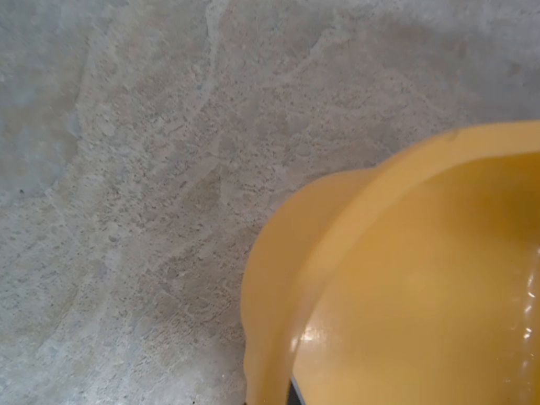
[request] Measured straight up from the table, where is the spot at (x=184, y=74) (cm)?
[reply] 0
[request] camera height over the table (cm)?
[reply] 15
